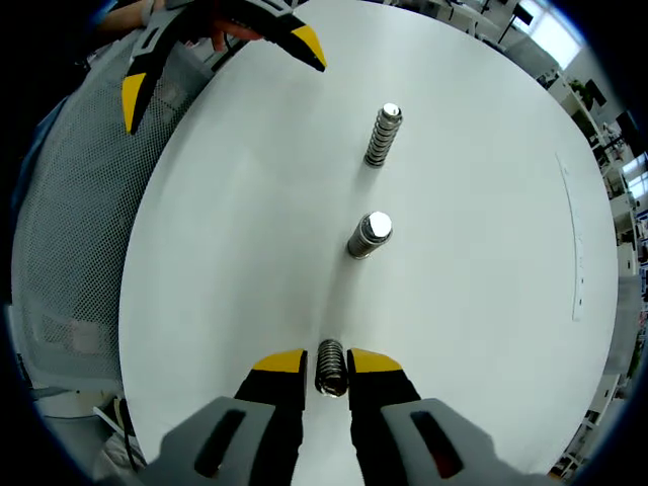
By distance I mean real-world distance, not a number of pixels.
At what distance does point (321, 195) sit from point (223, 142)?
0.366 ft

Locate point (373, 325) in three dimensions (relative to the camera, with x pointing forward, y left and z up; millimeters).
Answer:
(140, -31, -53)

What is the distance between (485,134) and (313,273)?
0.252 m

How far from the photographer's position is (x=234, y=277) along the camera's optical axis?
144 mm

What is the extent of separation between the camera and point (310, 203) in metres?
0.154

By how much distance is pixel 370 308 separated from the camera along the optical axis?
5.60 inches

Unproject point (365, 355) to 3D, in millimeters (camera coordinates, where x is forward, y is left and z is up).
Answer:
(96, -18, -53)

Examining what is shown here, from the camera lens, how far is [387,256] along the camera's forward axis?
149 millimetres

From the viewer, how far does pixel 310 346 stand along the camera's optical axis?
0.137 meters

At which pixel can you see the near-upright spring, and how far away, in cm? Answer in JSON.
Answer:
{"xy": [331, 374], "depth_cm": 9.1}

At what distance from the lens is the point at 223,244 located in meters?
0.148

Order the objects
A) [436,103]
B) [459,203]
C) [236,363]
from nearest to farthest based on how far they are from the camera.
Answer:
[236,363] → [459,203] → [436,103]

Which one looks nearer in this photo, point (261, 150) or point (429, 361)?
point (429, 361)

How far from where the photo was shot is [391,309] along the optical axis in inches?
5.60

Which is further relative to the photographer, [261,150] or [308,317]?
[261,150]

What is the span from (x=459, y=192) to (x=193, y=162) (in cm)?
24.5

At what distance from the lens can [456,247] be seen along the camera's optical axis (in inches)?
5.92

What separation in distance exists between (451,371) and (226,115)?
31.7 cm
